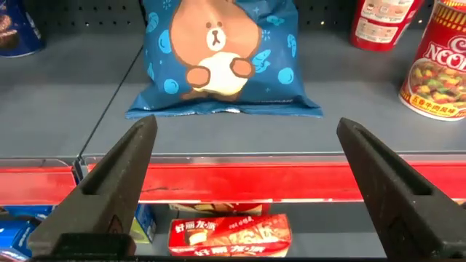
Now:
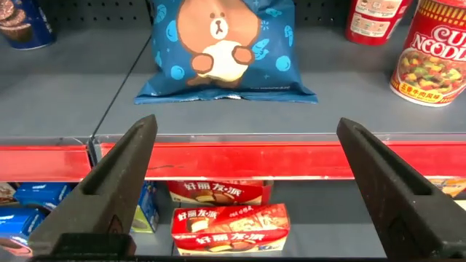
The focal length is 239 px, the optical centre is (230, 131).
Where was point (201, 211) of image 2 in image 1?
[199, 222]
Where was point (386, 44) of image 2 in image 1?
[393, 50]
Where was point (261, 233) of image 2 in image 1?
[261, 246]
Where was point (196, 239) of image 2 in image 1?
[194, 251]
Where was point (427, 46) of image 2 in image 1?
[442, 57]
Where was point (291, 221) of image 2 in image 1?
[293, 232]
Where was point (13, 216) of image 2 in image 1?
[3, 229]
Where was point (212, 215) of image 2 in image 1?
[211, 226]
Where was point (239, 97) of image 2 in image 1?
[238, 110]
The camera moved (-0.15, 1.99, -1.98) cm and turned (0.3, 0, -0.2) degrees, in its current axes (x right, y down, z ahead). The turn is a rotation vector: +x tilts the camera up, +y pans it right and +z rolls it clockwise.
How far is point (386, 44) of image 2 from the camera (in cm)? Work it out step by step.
Same point in image 1: (393, 50)
Lens distortion: small
With the camera's turn undone = (393, 50) rotated by (-0.3, 0, 0.2) degrees = (393, 52)
Shift in y = 52 − 44 = 8 px, too small to triangulate
Estimated depth ≈ 39.3 cm
